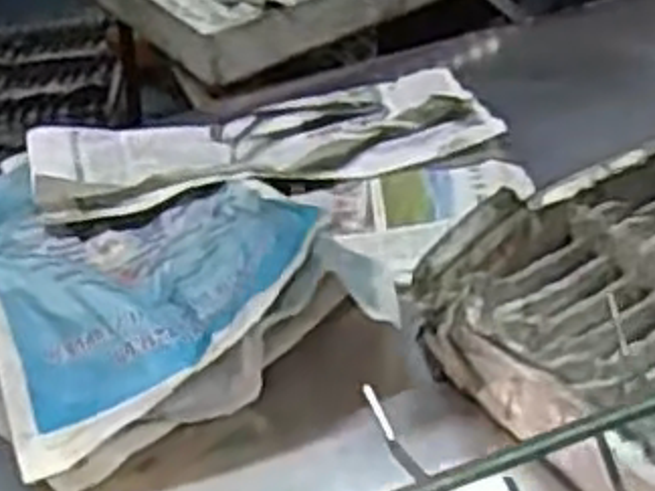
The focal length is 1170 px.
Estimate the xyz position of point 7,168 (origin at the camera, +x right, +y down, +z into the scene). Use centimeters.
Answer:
(-36.7, -8.8, 133.0)

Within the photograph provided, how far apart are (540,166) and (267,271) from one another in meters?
0.372

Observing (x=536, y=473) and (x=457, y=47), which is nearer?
(x=536, y=473)

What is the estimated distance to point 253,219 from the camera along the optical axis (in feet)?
3.816

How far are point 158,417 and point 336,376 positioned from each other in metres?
0.189

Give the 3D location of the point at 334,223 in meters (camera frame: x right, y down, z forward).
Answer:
(0.007, -0.024, 1.233)

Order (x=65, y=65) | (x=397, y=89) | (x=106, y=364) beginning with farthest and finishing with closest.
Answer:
1. (x=65, y=65)
2. (x=397, y=89)
3. (x=106, y=364)

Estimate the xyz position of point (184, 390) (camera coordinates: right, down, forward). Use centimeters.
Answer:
(-12.6, 12.8, 102.8)

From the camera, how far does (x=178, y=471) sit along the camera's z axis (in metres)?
1.047

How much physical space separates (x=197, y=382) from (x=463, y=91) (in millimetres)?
543

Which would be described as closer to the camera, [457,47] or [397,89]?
[397,89]

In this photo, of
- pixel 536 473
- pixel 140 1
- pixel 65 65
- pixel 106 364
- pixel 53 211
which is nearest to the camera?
pixel 536 473

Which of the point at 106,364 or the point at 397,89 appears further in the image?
the point at 397,89

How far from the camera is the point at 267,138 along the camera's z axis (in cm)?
135.4

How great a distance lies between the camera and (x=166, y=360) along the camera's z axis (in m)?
1.030

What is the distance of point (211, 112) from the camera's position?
1516 mm

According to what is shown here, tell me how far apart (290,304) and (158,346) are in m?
0.128

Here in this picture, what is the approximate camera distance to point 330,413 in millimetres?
1105

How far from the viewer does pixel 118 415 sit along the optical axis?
0.991 meters

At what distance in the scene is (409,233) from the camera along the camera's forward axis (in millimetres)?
1189

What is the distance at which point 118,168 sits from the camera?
1.294m

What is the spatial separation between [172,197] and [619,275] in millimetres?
487

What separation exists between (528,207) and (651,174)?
135mm
